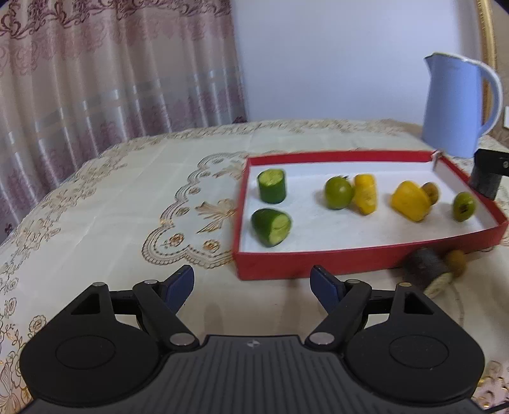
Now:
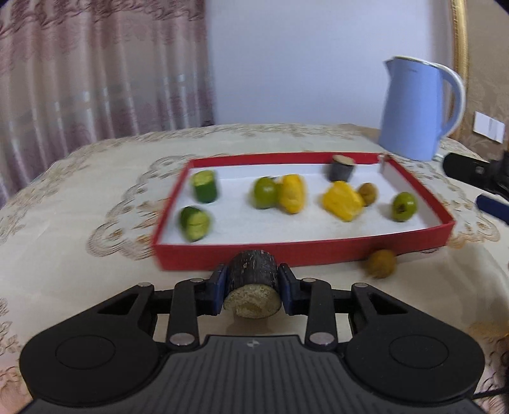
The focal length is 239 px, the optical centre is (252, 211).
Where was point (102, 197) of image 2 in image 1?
[150, 198]
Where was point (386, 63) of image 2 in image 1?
[425, 59]
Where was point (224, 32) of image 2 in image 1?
[251, 27]
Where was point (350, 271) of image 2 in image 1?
hidden
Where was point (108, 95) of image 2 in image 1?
[137, 93]
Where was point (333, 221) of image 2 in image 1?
[404, 222]
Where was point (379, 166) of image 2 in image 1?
[432, 164]
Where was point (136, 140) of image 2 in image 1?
[175, 137]
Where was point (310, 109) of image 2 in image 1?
[344, 104]
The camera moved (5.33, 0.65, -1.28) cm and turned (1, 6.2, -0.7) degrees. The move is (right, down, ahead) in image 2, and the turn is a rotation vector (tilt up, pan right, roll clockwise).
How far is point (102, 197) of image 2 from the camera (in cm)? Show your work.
In image 1: (150, 198)
Lens distortion: too large to triangulate
Estimated depth ≈ 32.7 cm
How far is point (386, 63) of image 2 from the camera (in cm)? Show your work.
In image 1: (425, 59)
Lens distortion: too large to triangulate
Estimated depth ≈ 41.4 cm
